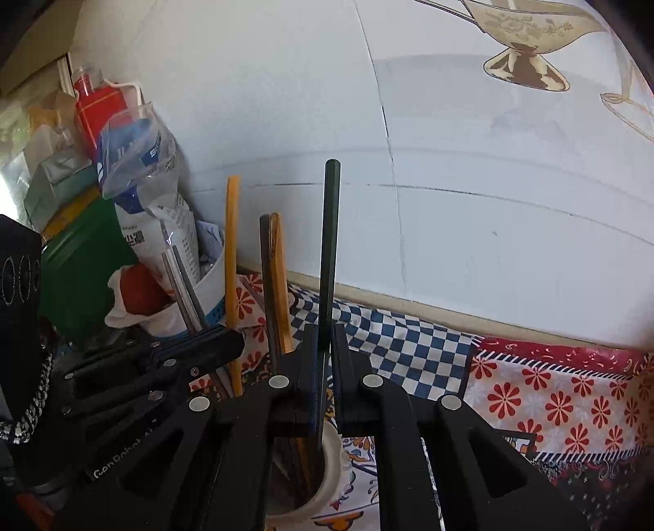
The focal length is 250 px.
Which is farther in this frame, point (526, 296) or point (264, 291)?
point (526, 296)

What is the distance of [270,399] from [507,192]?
178mm

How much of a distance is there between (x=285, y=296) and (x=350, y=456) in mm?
172

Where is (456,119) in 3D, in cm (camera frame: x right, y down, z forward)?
(8.4, -9.2, 11.8)

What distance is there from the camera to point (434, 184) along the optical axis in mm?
159

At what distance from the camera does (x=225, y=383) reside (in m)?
0.143

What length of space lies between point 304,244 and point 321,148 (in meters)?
0.122

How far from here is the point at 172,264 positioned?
0.468 feet

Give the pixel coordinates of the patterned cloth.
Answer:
(551, 392)

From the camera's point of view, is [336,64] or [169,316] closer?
[336,64]

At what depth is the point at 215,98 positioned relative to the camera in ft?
0.646

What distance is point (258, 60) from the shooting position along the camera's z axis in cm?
14.9

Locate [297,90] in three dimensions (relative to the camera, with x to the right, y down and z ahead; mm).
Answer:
(-17, -138, 159)

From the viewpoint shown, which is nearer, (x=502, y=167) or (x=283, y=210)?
(x=502, y=167)

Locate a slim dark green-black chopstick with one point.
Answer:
(330,245)

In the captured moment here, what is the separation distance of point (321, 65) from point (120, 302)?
1.141ft

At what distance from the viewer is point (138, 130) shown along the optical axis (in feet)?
0.655

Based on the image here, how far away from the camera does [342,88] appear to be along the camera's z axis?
142 millimetres

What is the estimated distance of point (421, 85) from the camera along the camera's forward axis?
11.5 centimetres
